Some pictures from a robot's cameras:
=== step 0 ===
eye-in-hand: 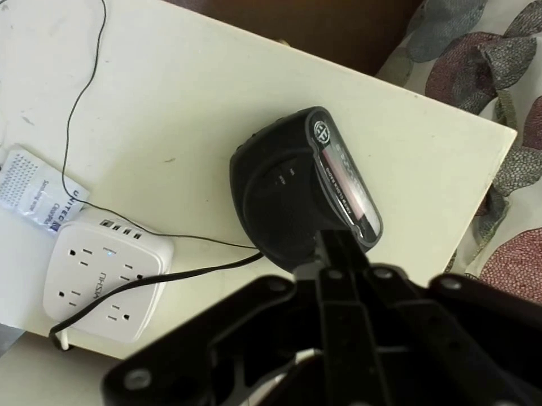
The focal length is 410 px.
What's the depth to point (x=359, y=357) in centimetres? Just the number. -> 8.4
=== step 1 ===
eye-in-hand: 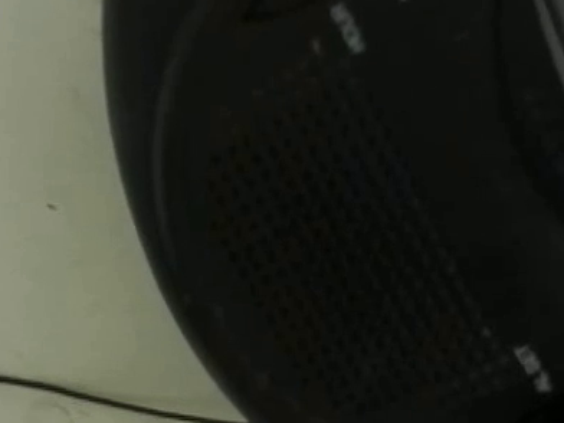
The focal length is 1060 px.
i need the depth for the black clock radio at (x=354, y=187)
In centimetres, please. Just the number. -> 16.2
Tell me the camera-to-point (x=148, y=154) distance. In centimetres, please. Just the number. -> 17.2
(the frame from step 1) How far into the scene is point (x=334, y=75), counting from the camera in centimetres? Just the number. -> 16.0
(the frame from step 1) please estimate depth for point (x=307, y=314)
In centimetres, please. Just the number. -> 16.8
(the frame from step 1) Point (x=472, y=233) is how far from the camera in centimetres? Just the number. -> 15.9
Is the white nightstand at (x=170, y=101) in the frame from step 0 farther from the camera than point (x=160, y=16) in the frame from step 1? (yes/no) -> Yes.
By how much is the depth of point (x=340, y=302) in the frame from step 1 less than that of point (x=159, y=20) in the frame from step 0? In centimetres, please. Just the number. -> 17.1
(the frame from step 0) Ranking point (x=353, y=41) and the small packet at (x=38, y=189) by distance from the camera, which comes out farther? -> point (x=353, y=41)
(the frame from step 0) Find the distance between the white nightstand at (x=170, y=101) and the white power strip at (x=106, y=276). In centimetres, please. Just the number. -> 16.5
